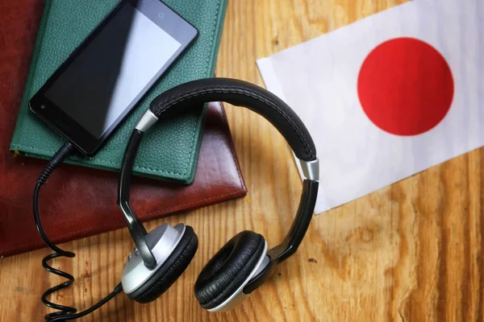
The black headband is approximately 155 mm in width.
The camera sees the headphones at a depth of 553 mm.
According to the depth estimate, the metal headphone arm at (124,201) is 561 mm from the camera.
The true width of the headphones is 155 mm.
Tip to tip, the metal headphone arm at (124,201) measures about 112 mm.
